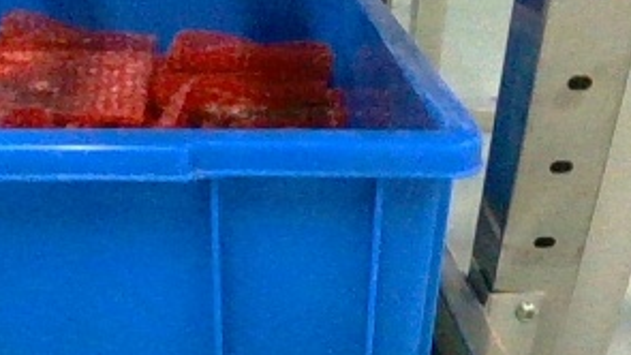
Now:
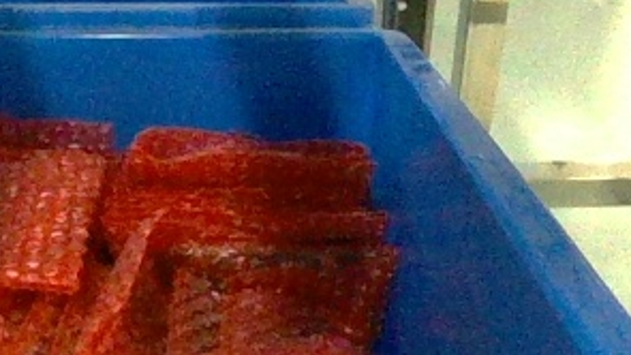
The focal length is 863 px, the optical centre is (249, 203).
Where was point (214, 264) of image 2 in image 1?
[227, 117]
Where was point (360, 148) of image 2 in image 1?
[324, 46]
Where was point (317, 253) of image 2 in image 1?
[295, 110]
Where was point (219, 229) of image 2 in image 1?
[230, 96]
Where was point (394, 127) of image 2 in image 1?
[346, 29]
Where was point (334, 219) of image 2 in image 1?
[307, 90]
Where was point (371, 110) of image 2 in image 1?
[334, 26]
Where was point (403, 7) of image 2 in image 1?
out of view
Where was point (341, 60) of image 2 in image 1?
out of view
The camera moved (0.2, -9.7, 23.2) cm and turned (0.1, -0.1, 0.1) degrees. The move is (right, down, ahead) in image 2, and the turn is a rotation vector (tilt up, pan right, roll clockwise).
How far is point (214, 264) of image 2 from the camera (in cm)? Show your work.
Same point in image 1: (227, 117)
Lens distortion: small
With the camera's turn undone = (227, 117) rotated by (-0.1, 0.1, -0.1) degrees = (228, 119)
Parallax in y = 119 - 264 = -145 px
Pixels from centre = 119 - 203 = -84 px
Depth = (focal length · move down - pixels from centre · move ahead) / parallax = (863 · (-9.7) - (-84) · 23.2) / (-145) = (-8371.1 - (-1948.8)) / (-145) = -6422.3 / (-145) = 44.3 cm
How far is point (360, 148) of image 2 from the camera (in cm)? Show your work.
Same point in image 1: (324, 46)
Lens distortion: small
With the camera's turn undone = (324, 46) rotated by (-0.1, 0.1, -0.1) degrees = (325, 47)
Parallax in y = 47 - 148 = -101 px
Pixels from centre = 47 - 203 = -156 px
Depth = (focal length · move down - pixels from centre · move ahead) / parallax = (863 · (-9.7) - (-156) · 23.2) / (-101) = (-8371.1 - (-3619.2)) / (-101) = -4751.9 / (-101) = 47.0 cm
